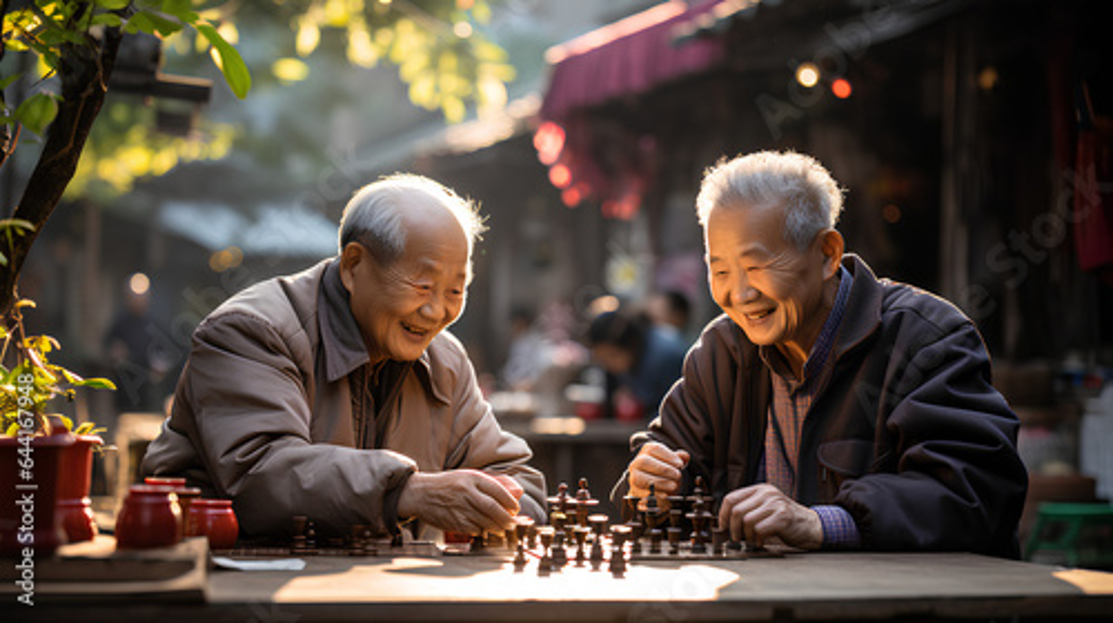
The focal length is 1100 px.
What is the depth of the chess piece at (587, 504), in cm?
307.3
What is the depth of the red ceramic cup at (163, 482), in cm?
250.4
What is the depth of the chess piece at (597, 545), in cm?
258.8
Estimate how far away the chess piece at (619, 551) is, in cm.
247.5
